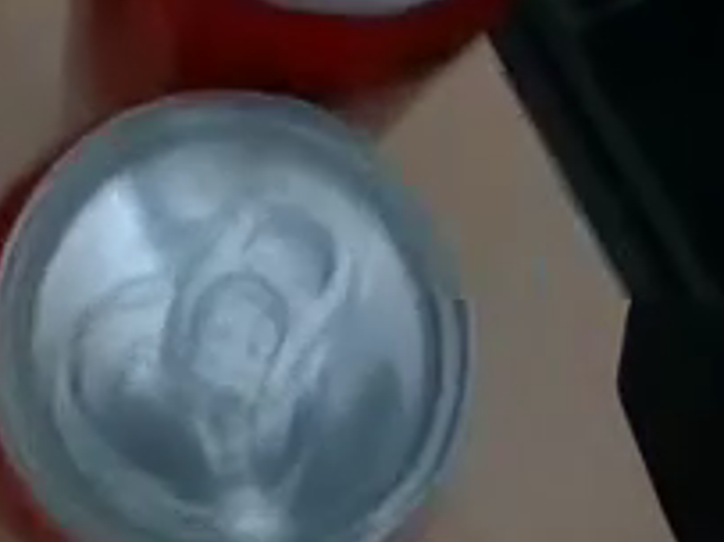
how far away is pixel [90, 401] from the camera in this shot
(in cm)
12.4 centimeters

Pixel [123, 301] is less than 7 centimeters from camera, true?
No

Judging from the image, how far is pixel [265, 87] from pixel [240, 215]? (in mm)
30 millimeters

